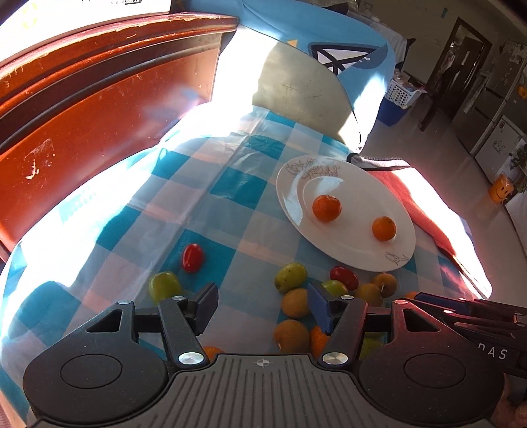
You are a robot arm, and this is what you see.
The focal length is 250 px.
Claim one: the green fruit at column 291, row 275 sits left of the cherry tomato at column 193, row 256. Claim two: the green fruit at column 291, row 275 sits right of the cherry tomato at column 193, row 256. Which claim is true, the second claim or the first claim?

the second claim

If you cropped inward from the left edge of this photo, which would be cut off first, the orange at column 326, row 207 or the cherry tomato at column 193, row 256?

the cherry tomato

If each half of the frame held a separate inventory, which half's inventory, left or right, would contain the white plate at column 346, row 238?

right

